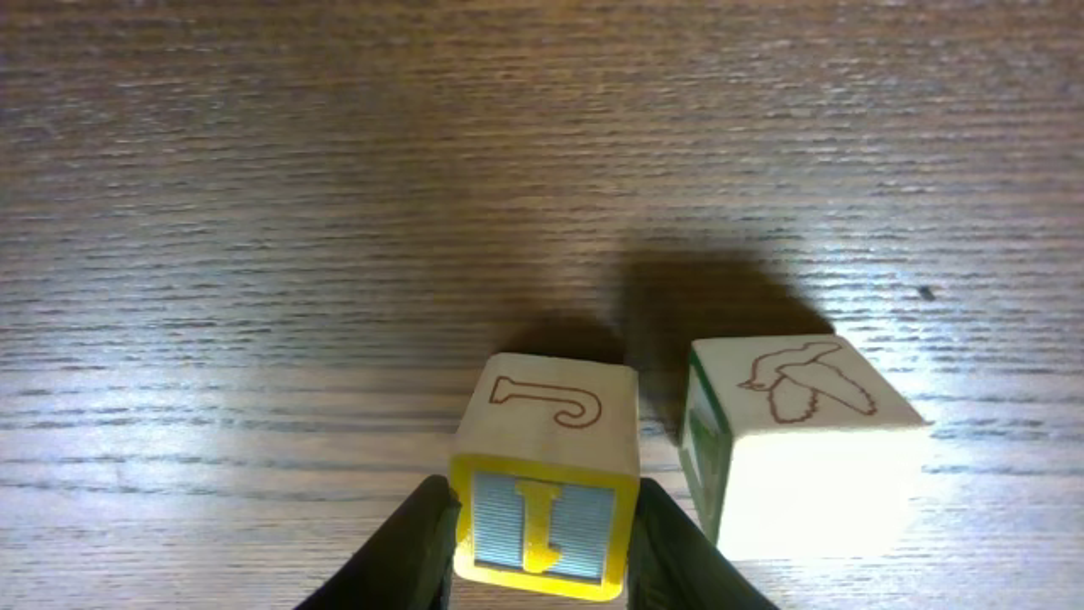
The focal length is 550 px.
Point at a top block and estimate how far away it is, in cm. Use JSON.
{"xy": [547, 448], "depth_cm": 8.6}
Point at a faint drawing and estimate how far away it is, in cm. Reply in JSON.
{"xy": [803, 383], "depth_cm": 9.4}
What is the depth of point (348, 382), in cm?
11.6
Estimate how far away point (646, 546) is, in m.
0.077
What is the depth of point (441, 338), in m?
0.111
